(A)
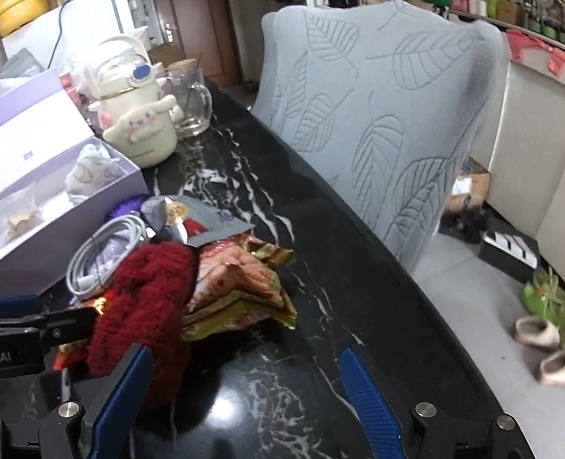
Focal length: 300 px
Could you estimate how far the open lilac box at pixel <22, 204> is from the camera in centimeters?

30.3 cm

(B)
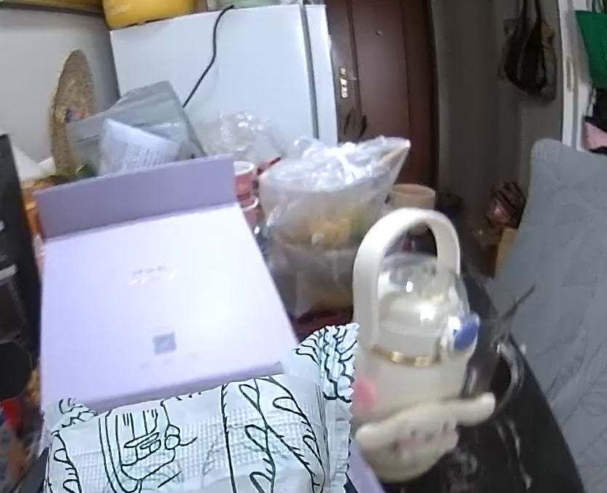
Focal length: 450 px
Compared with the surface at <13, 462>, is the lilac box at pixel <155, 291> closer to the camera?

No

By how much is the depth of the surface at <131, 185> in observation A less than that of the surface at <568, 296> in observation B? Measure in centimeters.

42.4 cm

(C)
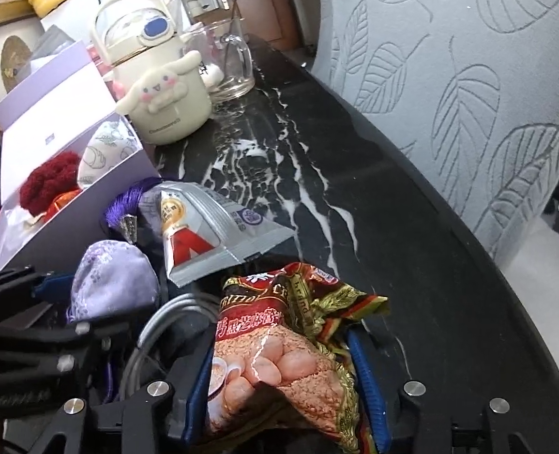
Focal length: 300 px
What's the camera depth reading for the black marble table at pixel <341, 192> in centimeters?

19.3 cm

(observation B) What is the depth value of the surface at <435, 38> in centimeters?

335.9 cm

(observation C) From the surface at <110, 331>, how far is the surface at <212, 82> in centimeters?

32.8 cm

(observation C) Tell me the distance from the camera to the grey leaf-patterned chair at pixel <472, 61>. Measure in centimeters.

19.9 cm

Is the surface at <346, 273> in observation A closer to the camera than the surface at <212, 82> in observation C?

Yes

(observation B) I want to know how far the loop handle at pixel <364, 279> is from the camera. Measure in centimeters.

26.4 cm

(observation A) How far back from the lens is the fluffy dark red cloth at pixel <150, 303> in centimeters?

13.7 cm

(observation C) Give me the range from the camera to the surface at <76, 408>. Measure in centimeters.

5.8 cm

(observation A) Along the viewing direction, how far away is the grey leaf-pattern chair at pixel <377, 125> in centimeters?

35.6 cm

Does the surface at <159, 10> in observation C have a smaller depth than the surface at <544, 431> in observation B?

Yes

